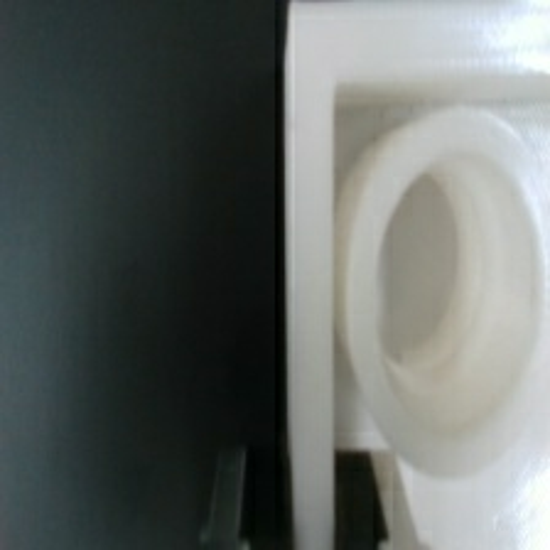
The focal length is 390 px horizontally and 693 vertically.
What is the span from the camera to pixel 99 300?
0.321 feet

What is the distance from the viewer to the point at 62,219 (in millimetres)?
96

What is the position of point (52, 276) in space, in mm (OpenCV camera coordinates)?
(-56, 1, 97)

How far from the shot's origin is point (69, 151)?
0.10m

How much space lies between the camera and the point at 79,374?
99 mm

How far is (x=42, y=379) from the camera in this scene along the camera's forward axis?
0.10 metres

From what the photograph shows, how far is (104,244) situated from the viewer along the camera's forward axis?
3.81 inches

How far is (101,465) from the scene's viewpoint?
101 millimetres

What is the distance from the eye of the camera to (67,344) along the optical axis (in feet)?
0.32

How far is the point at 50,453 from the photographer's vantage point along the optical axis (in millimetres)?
101
